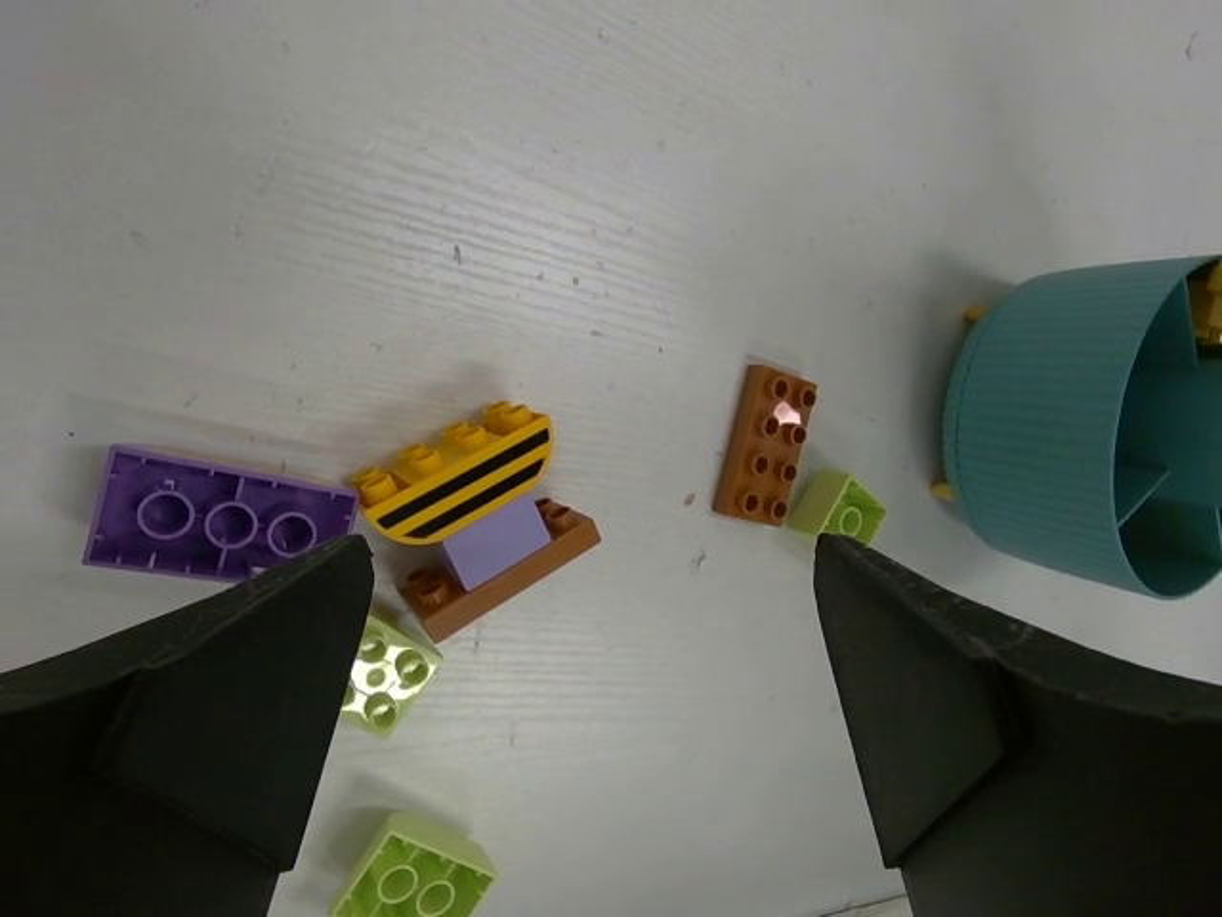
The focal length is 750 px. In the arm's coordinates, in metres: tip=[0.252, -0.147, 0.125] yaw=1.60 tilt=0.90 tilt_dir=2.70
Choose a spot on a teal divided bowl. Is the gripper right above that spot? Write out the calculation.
Teal divided bowl: at (1083, 400)
Going straight down, the gripper lands at: (455, 494)
Offset right in the image ≈ 0.235 m
Offset up in the image ≈ 0.025 m
Image right, in the arm's axes = (cos(yaw), sin(yaw)) = (cos(1.60), sin(1.60)) = (-0.029, 1.000)
Image up, in the arm's axes = (-sin(yaw), cos(yaw)) = (-1.000, -0.029)
Move = offset right · image right + offset up · image up = 0.235 · (-0.029, 1.000) + 0.025 · (-1.000, -0.029) = (-0.032, 0.234) m
Target = tip + move = (0.252, -0.147) + (-0.032, 0.234) = (0.220, 0.087) m
Distance to move = √((-0.032)² + 0.234²) = 0.236 m
Lined up (within 0.02 m)? 0.236 ≥ 0.02, so no
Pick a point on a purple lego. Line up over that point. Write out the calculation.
Purple lego: at (180, 516)
Going straight down, the gripper lands at: (455, 494)
Offset right in the image ≈ -0.072 m
Offset up in the image ≈ -0.001 m
Image right, in the arm's axes = (cos(yaw), sin(yaw)) = (cos(1.60), sin(1.60)) = (-0.029, 1.000)
Image up, in the arm's axes = (-sin(yaw), cos(yaw)) = (-1.000, -0.029)
Move = offset right · image right + offset up · image up = -0.072 · (-0.029, 1.000) + (-0.001) · (-1.000, -0.029) = (0.003, -0.072) m
Target = tip + move = (0.252, -0.147) + (0.003, -0.072) = (0.255, -0.219) m
Distance to move = √(0.003² + (-0.072)²) = 0.072 m
Lined up to begin with (within 0.02 m)? 0.072 ≥ 0.02, so no
